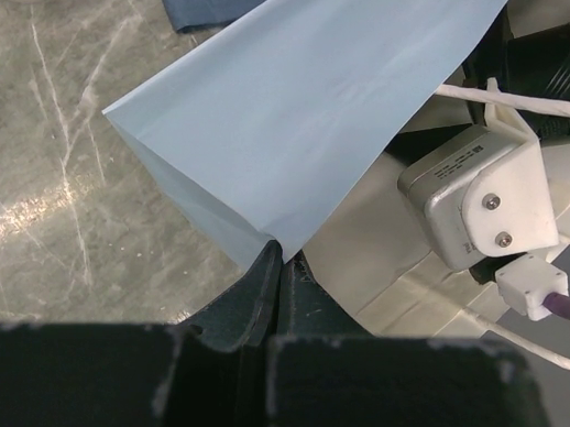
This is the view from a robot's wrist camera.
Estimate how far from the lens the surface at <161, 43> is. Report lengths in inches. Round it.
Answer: 16 inches
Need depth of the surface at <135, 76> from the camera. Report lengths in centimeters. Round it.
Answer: 40 centimeters
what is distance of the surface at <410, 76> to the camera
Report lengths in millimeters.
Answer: 162 millimeters
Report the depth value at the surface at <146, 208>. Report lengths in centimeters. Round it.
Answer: 40 centimeters
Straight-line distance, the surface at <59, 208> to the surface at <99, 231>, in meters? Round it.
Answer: 0.04 meters
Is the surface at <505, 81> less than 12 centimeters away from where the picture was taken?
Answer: no
